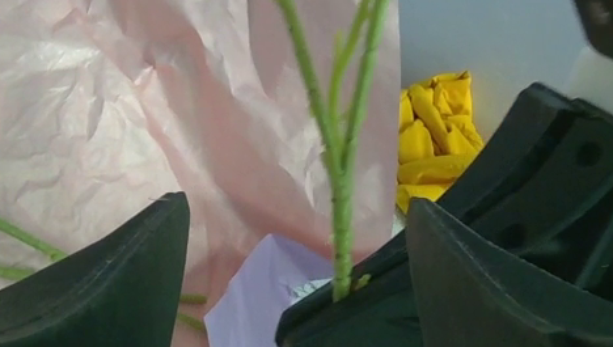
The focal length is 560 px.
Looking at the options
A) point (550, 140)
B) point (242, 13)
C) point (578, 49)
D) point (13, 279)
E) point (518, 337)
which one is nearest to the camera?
point (518, 337)

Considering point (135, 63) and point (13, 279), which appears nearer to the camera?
point (13, 279)

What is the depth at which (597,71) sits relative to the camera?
0.624 feet

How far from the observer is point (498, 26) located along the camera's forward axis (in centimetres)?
76.3

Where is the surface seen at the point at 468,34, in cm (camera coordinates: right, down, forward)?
(22.9, -19.7, 78.4)

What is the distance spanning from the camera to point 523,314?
0.245 feet

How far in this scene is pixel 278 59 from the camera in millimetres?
377

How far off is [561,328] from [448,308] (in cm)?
4.3

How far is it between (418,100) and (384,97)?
0.380 m

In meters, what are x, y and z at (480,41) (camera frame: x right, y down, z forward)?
(0.244, -0.187, 0.778)

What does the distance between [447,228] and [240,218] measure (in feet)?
1.058

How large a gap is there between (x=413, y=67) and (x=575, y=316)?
0.787 metres

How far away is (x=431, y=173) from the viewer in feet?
2.250

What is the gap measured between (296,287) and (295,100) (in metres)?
0.165

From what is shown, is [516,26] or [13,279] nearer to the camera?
[13,279]

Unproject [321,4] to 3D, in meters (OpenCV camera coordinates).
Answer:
(0.010, -0.111, 0.361)

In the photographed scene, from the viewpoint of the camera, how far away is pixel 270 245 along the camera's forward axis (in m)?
0.403

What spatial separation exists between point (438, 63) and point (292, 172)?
1.607ft

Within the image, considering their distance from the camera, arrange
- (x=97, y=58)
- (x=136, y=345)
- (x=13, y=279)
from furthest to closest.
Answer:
(x=97, y=58) > (x=13, y=279) > (x=136, y=345)

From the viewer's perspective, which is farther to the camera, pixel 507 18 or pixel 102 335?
pixel 507 18

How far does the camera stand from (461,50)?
0.793 m

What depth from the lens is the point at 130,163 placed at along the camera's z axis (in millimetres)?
359

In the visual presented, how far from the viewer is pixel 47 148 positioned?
314mm
